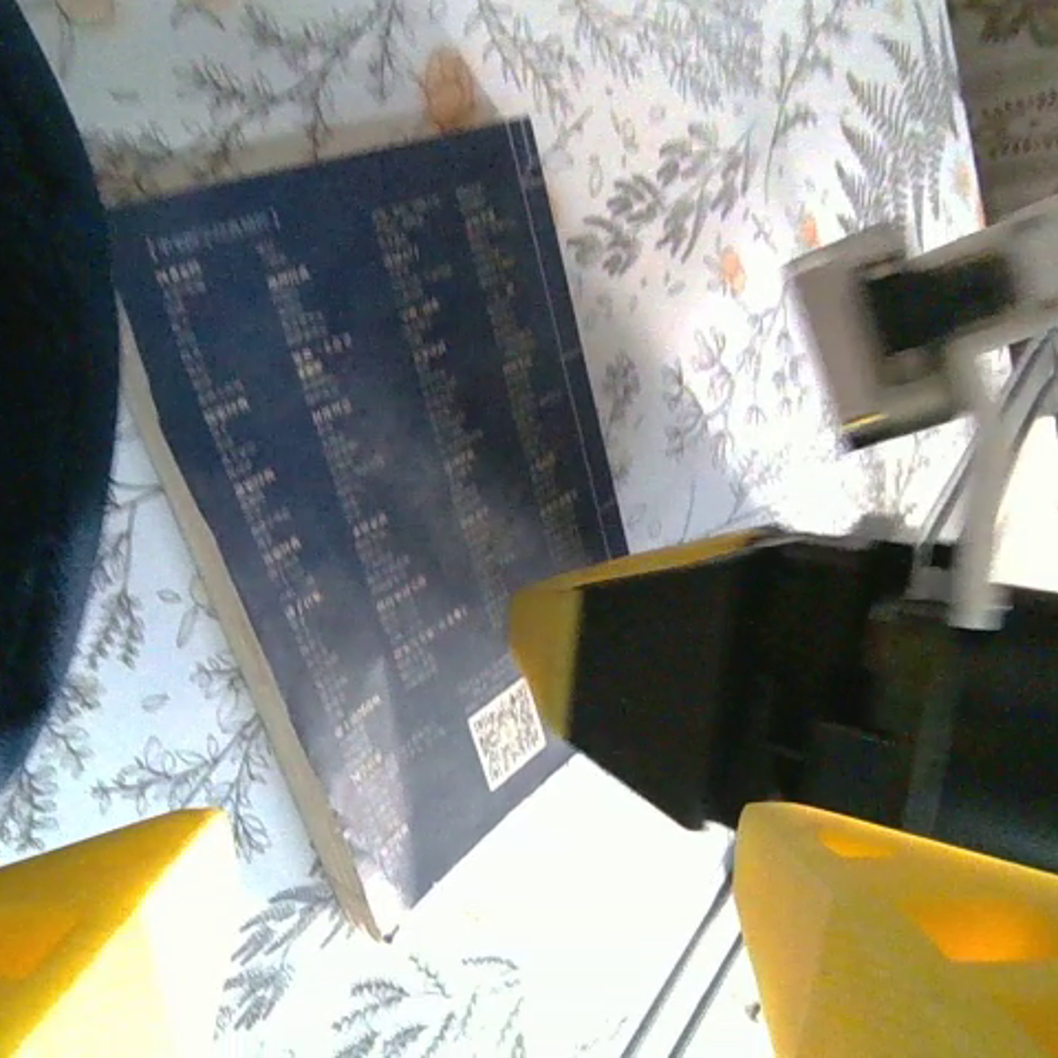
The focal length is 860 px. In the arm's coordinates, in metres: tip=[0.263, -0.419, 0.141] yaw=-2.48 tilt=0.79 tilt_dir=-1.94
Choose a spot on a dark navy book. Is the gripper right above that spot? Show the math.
Dark navy book: at (362, 397)
Where the gripper would land: (117, 661)
Offset right in the picture ≈ 0.058 m
Offset up in the picture ≈ 0.058 m
Picture right, in the arm's axes = (cos(yaw), sin(yaw)) = (cos(-2.48), sin(-2.48)) = (-0.789, -0.614)
Picture up, in the arm's axes = (-sin(yaw), cos(yaw)) = (0.614, -0.789)
Move = offset right * picture right + offset up * picture up = 0.058 * (-0.789, -0.614) + 0.058 * (0.614, -0.789) = (-0.010, -0.081) m
New position = tip + move = (0.263, -0.419) + (-0.010, -0.081) = (0.253, -0.500) m
Distance to move = sqrt((-0.010)^2 + (-0.081)^2) = 0.082 m
Lined up (within 0.02 m)? 0.082 >= 0.02, so no
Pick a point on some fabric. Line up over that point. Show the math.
Fabric: at (719, 137)
Where the gripper would land: (117, 661)
Offset right in the picture ≈ 0.214 m
Offset up in the picture ≈ 0.156 m
Picture right, in the arm's axes = (cos(yaw), sin(yaw)) = (cos(-2.48), sin(-2.48)) = (-0.789, -0.614)
Picture up, in the arm's axes = (-sin(yaw), cos(yaw)) = (0.614, -0.789)
Move = offset right * picture right + offset up * picture up = 0.214 * (-0.789, -0.614) + 0.156 * (0.614, -0.789) = (-0.073, -0.254) m
New position = tip + move = (0.263, -0.419) + (-0.073, -0.254) = (0.190, -0.673) m
Distance to move = sqrt((-0.073)^2 + (-0.254)^2) = 0.264 m
Lined up before moving (within 0.02 m)? 0.264 >= 0.02, so no
